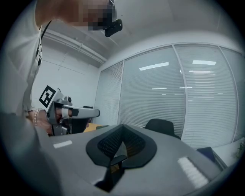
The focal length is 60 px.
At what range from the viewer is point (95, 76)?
2023mm

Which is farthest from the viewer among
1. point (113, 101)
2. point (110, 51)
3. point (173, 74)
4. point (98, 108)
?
point (110, 51)

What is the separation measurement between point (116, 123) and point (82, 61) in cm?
227.8

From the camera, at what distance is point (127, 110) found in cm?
101.2

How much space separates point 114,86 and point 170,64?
1151 millimetres

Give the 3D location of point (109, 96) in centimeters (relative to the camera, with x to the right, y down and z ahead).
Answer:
(-31.5, 0.2, 137.6)

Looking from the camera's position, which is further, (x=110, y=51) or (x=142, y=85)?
(x=110, y=51)

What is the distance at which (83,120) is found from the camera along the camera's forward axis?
14.4 cm

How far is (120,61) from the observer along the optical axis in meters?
1.365

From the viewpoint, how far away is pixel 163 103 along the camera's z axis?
2.244 ft

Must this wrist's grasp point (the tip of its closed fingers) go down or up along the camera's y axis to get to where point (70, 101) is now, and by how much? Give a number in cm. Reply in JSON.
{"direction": "up", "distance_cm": 3.4}

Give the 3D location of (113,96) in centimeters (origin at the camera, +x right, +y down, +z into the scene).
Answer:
(-19.8, 1.0, 128.3)

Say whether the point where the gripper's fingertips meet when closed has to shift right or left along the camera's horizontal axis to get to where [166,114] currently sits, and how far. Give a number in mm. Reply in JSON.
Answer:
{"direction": "right", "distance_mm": 571}

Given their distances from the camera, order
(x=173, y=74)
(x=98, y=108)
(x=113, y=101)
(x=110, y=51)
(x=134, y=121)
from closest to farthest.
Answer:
1. (x=173, y=74)
2. (x=134, y=121)
3. (x=113, y=101)
4. (x=98, y=108)
5. (x=110, y=51)

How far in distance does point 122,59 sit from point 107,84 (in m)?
0.753

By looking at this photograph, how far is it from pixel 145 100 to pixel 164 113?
13.28 inches

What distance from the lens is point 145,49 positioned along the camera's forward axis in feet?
3.131

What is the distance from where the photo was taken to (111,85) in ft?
4.643

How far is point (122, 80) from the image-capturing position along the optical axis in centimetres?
121.3

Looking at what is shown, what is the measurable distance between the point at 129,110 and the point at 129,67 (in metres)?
0.877

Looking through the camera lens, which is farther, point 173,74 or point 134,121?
point 134,121

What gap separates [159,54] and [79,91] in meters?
2.248

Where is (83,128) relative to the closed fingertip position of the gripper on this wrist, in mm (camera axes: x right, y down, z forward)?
(-117, 49, 41)

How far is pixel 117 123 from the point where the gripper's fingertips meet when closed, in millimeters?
1083

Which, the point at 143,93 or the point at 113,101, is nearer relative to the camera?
the point at 143,93

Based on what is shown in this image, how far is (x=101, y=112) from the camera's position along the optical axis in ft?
4.897

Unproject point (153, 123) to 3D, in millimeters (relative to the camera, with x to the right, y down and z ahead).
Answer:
(369, 334, 612)
